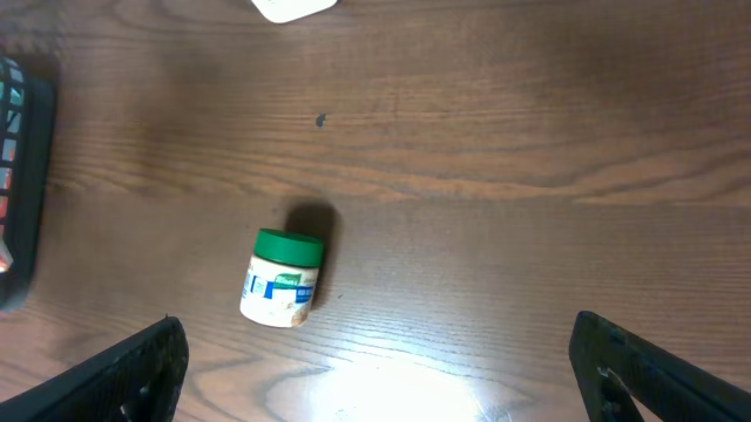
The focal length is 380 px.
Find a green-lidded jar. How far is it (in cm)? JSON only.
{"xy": [288, 252], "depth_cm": 35.0}
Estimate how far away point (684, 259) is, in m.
0.316
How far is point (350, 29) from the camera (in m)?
0.416
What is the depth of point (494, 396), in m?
0.349
